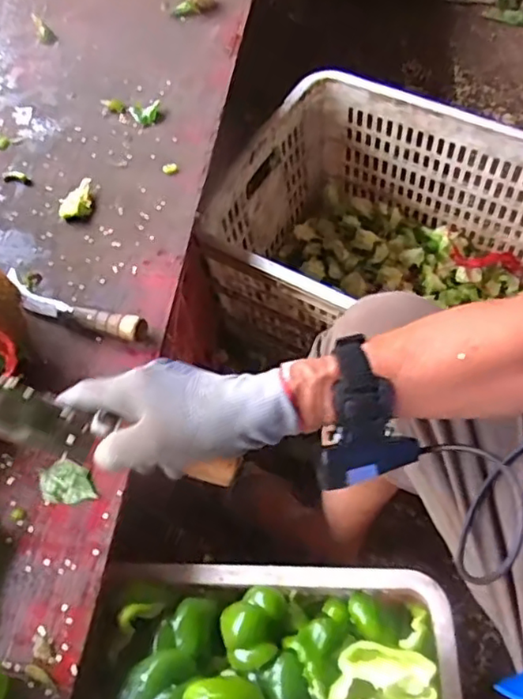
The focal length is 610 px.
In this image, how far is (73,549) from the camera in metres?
0.530

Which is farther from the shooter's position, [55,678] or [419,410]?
[55,678]

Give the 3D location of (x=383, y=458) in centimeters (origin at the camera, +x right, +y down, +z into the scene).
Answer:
(8.5, 7.4, 42.0)

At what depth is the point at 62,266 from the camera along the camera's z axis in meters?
0.671

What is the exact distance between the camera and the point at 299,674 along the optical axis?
51.7 centimetres

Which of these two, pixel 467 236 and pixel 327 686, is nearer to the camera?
pixel 327 686

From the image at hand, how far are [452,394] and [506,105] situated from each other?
100.5cm

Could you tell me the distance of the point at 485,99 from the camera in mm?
1188

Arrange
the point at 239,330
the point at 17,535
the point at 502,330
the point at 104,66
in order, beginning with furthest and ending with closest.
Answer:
the point at 239,330 > the point at 104,66 > the point at 17,535 > the point at 502,330

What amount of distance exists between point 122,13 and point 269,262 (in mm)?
472

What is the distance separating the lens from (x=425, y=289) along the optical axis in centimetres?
95.9

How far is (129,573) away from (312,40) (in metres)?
1.216

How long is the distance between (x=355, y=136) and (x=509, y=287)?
0.351 meters

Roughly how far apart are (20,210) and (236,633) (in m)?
0.517

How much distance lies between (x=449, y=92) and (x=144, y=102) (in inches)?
29.03

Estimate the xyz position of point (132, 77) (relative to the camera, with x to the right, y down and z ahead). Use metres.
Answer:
(-0.169, -0.361, 0.800)

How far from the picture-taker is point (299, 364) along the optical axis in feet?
1.300

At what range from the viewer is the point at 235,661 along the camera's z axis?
0.524 metres

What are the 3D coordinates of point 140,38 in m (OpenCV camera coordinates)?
(-0.166, -0.432, 0.838)

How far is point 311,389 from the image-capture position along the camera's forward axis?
390 millimetres

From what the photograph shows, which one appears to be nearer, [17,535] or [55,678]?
[55,678]

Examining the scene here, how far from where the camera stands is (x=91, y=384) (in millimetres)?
415

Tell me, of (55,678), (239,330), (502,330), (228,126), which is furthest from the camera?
(228,126)
